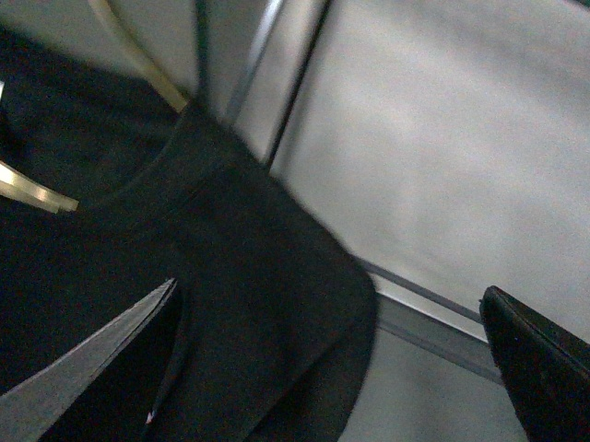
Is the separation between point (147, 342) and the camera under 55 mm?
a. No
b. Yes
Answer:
a. No
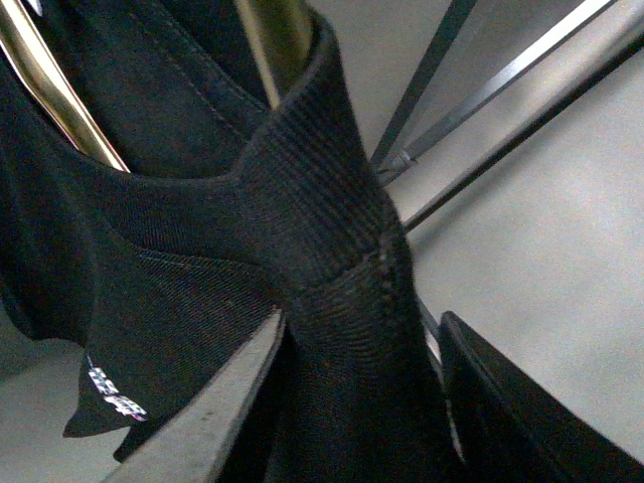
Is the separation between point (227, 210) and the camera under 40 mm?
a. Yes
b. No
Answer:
b. No
